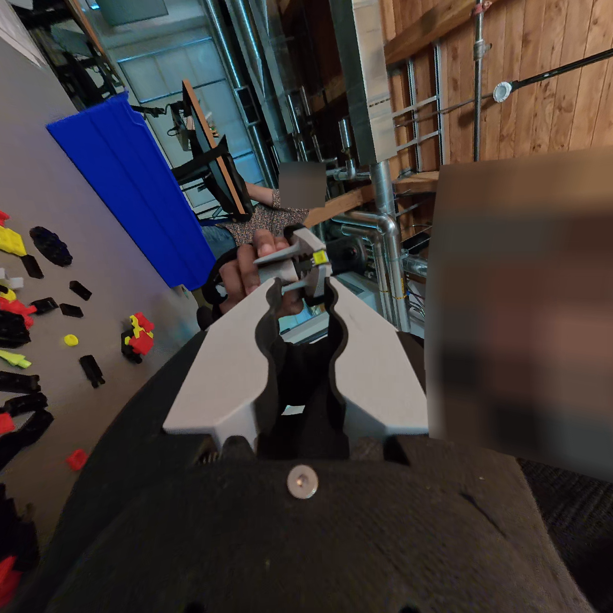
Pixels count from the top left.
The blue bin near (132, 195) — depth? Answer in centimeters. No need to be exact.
38 cm or so.

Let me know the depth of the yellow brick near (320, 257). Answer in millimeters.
The camera is 183 mm from the yellow brick near (320, 257).

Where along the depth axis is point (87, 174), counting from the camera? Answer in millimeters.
344 mm from the camera.

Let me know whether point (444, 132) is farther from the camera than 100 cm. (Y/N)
Y

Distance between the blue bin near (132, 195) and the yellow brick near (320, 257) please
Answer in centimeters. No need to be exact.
Around 35 cm.

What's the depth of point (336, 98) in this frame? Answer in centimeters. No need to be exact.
Estimated at 345 cm.

